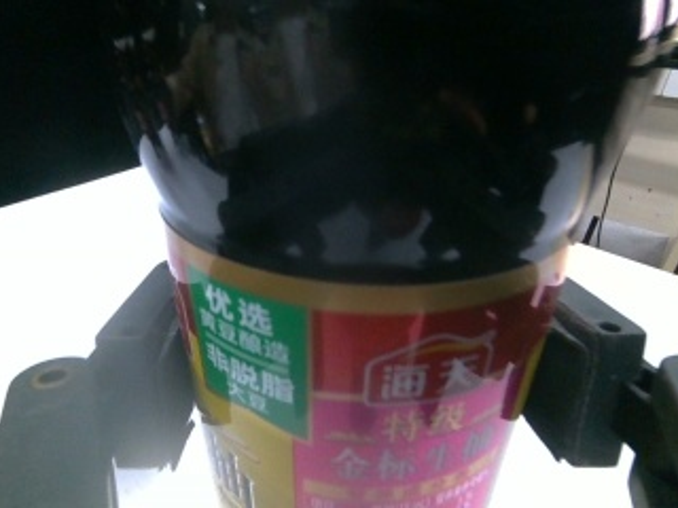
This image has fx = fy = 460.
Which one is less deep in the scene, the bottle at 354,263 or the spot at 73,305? The bottle at 354,263.
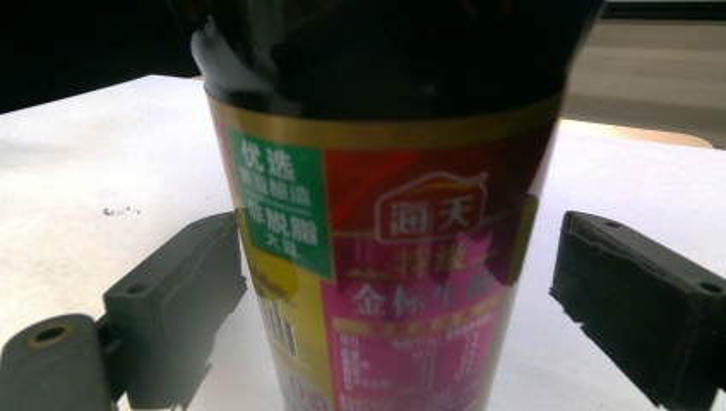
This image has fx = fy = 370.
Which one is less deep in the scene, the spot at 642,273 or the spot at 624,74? The spot at 642,273.
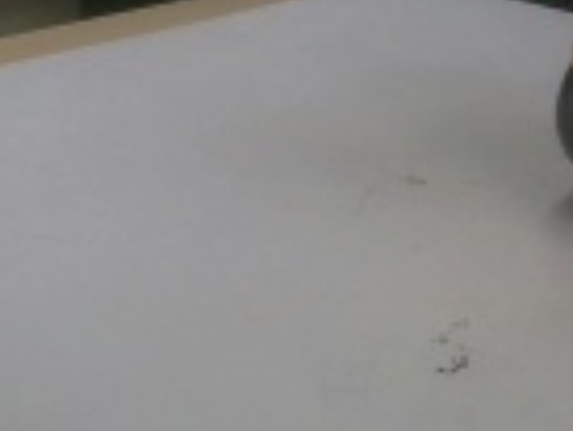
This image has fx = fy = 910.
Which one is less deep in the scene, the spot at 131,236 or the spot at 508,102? The spot at 131,236.
